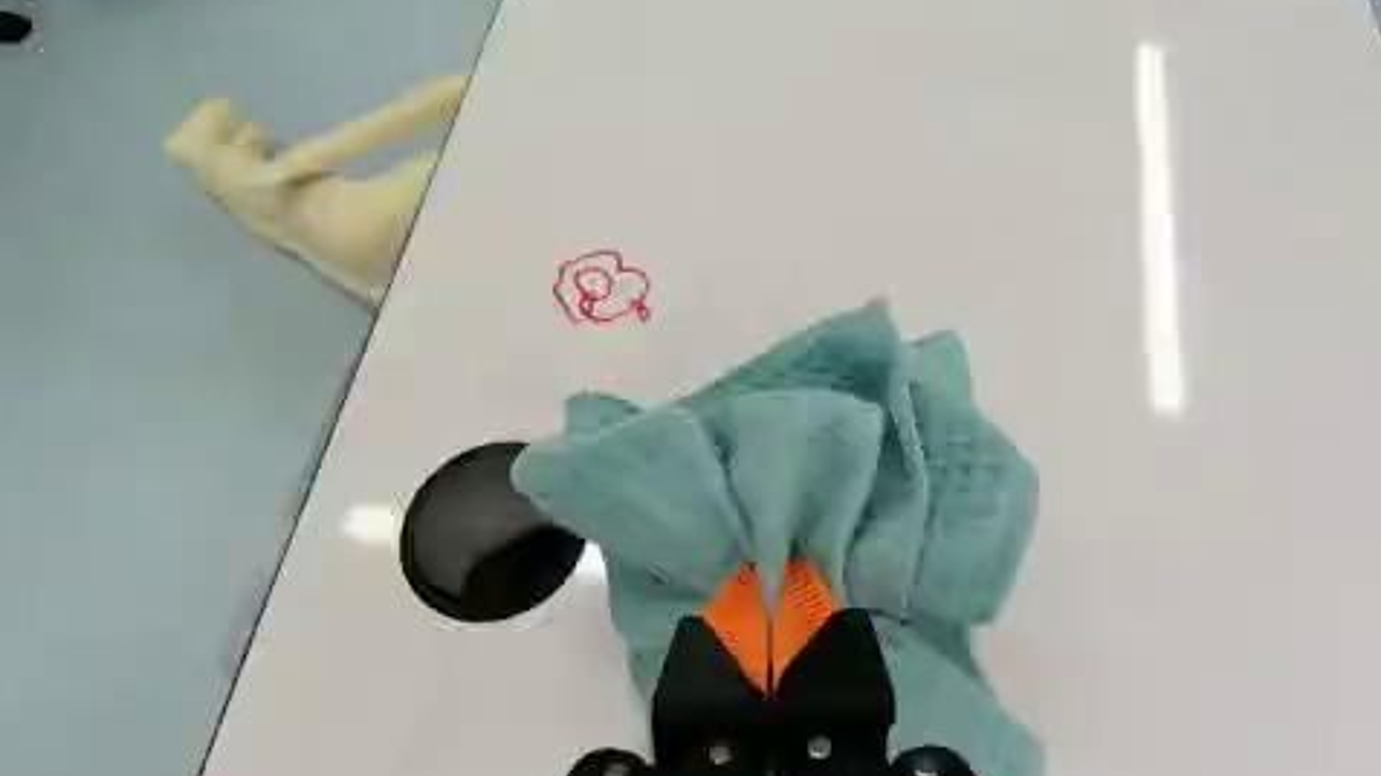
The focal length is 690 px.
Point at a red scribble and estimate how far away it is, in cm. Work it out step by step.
Location: (600, 288)
Edges: (553, 290), (646, 283)
Size in pixels = √((646 - 553)² + (290 - 283)²) = 93 px
Real size ≈ 5.1 cm
Depth = focal length × real size / size in pixels = 690 × 5.1 / 93 = 37.8 cm
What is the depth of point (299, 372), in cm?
123.2
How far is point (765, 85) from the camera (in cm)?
44.2
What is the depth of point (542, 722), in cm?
29.5
